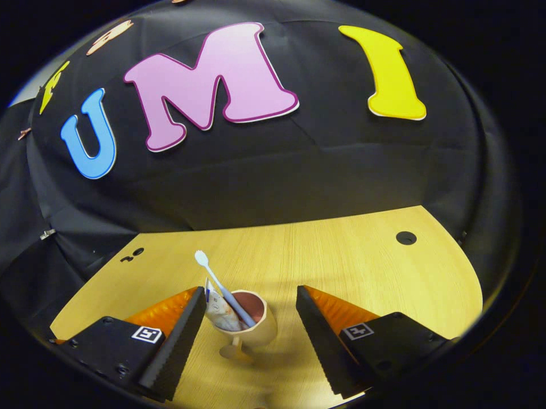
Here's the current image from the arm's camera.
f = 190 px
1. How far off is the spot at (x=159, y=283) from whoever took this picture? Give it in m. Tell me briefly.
Somewhere near 0.361m.
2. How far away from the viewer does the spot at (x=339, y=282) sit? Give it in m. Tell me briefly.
About 0.287m.
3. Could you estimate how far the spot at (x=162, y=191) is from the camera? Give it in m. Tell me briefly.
Its depth is about 0.463m.
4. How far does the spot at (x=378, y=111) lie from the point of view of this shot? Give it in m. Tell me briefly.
Depth: 0.309m.
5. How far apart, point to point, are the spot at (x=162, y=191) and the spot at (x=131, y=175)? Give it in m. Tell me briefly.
Best guess: 0.121m.
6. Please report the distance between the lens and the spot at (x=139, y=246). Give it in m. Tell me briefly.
It's roughly 0.567m from the lens.
